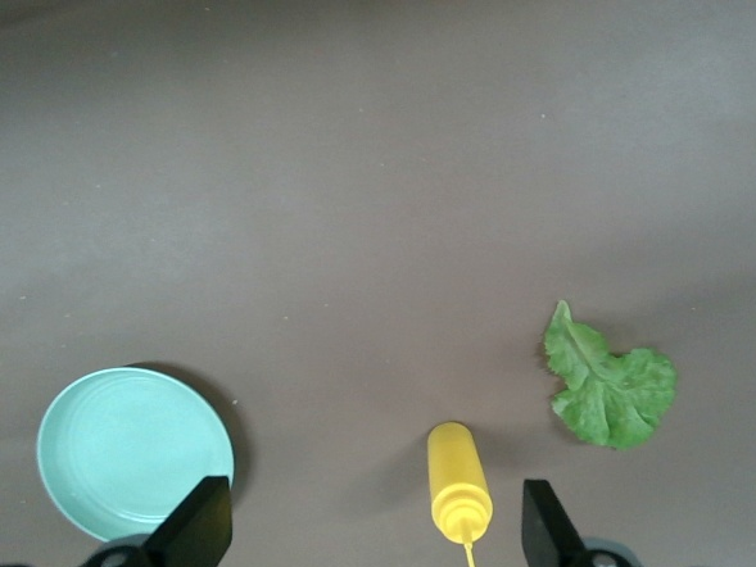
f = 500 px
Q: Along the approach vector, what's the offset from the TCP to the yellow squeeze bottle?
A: about 204 mm
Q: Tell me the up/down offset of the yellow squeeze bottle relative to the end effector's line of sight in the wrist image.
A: 110 mm down
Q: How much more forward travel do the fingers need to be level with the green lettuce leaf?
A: about 332 mm
